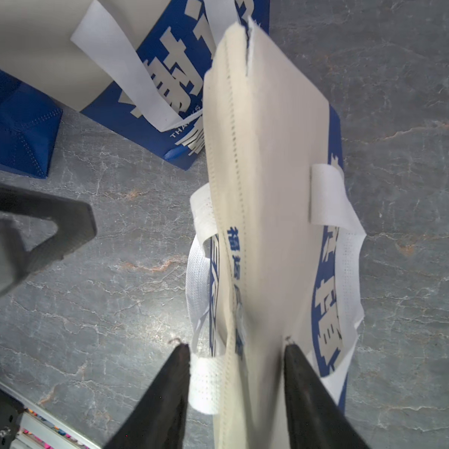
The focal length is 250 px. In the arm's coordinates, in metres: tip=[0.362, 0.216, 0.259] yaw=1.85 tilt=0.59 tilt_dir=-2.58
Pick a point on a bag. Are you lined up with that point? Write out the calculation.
Bag: at (136, 41)
Going straight down, the gripper lands at: (269, 279)
Offset right in the image ≈ -0.079 m
Offset up in the image ≈ 0.170 m
Image right, in the arm's axes = (cos(yaw), sin(yaw)) = (cos(1.85), sin(1.85)) = (-0.276, 0.961)
Image up, in the arm's axes = (-sin(yaw), cos(yaw)) = (-0.961, -0.276)
Move = offset right × image right + offset up × image up = -0.079 × (-0.276, 0.961) + 0.170 × (-0.961, -0.276) = (-0.142, -0.123) m
Target = tip + move = (0.362, 0.216) + (-0.142, -0.123) = (0.220, 0.093) m
Distance to move = √((-0.142)² + (-0.123)²) = 0.188 m
Lined up (within 0.02 m)? 0.188 ≥ 0.02, so no
